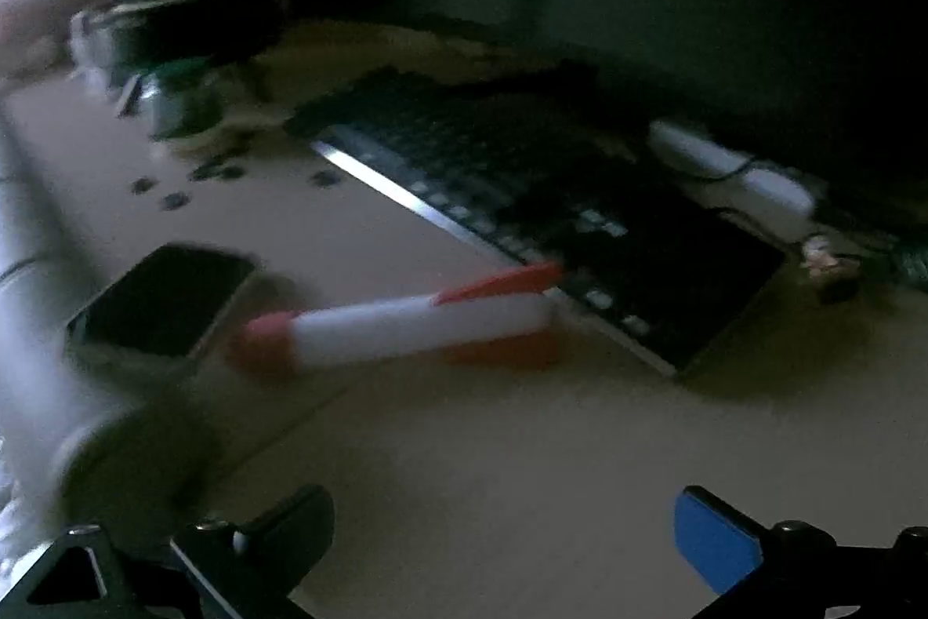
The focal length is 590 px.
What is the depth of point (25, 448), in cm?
18.4
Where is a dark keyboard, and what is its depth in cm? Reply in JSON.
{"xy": [497, 170], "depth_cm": 38.7}
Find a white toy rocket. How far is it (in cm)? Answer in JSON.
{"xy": [497, 318], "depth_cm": 29.7}
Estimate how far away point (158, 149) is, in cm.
48.1
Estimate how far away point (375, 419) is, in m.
0.271
